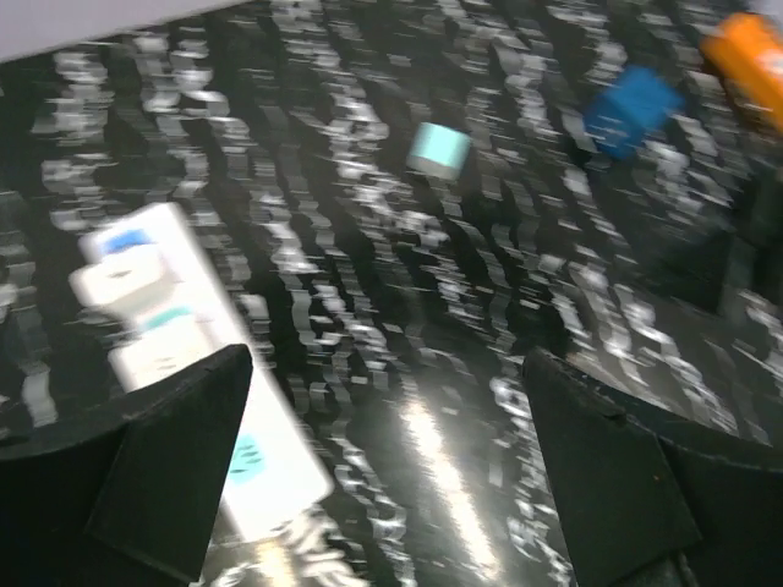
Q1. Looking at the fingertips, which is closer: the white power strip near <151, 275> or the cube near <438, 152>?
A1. The white power strip.

